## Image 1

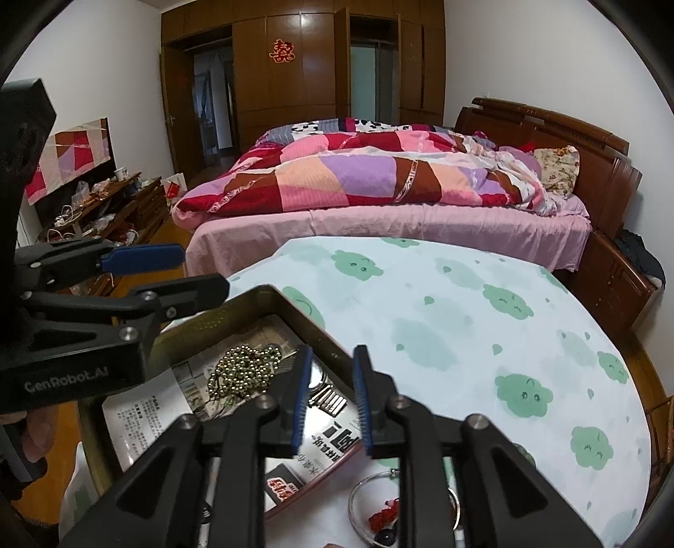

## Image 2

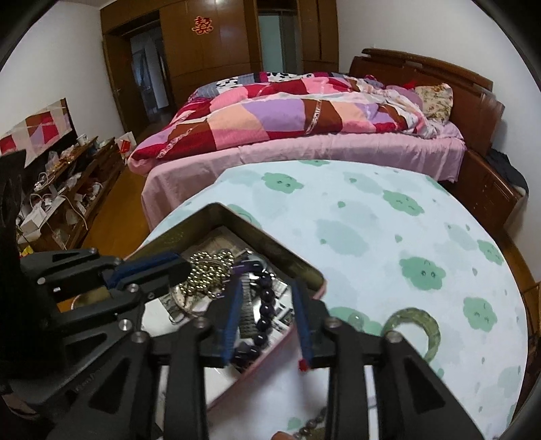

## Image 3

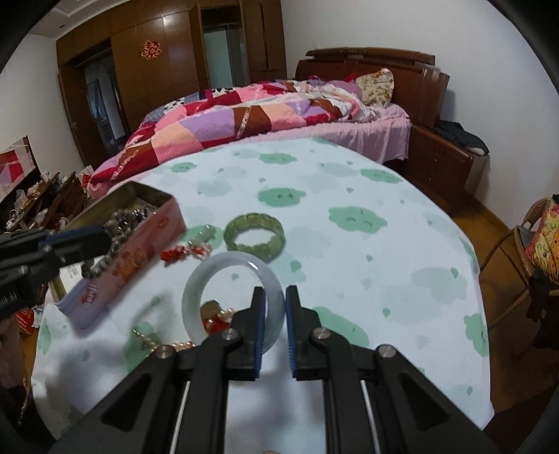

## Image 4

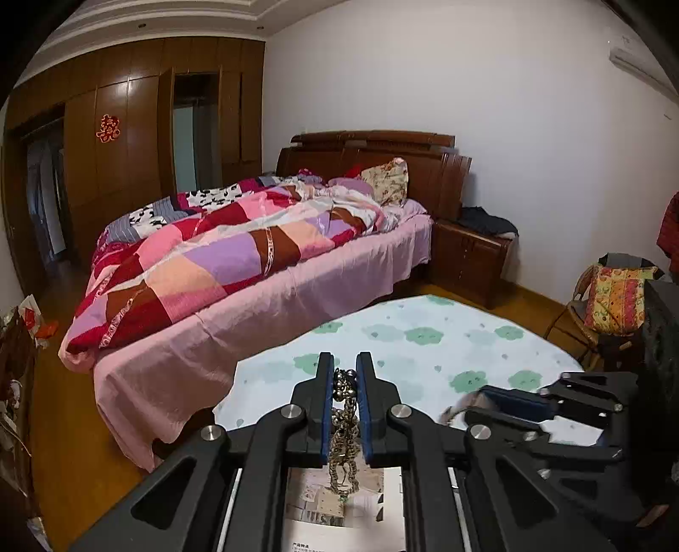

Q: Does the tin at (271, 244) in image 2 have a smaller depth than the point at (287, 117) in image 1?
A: Yes.
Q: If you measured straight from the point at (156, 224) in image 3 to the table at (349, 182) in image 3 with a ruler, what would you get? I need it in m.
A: 0.267 m.
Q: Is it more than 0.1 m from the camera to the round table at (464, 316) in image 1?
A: Yes.
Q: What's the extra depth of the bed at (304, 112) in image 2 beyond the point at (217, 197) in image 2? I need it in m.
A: 0.461 m.
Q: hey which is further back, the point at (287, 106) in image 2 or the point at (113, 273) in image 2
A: The point at (287, 106) in image 2.
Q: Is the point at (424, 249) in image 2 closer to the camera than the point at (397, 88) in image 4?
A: Yes.
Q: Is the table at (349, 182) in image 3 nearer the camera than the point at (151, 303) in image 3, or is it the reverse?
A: The point at (151, 303) in image 3.
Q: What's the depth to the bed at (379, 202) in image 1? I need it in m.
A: 0.795 m.
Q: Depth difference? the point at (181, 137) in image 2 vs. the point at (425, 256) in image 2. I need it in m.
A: 0.524 m.
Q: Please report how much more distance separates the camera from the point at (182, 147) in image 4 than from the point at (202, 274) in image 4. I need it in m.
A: 2.016 m.
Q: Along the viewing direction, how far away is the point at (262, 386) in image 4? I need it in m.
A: 0.332 m.
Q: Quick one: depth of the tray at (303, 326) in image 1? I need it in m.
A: 0.201 m.
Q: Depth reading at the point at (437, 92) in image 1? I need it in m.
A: 2.390 m.
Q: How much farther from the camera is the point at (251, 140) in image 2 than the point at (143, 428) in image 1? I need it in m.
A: 0.604 m.
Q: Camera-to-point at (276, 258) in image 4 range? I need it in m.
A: 0.927 m.
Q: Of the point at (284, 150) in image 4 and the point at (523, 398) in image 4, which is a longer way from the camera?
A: The point at (284, 150) in image 4.
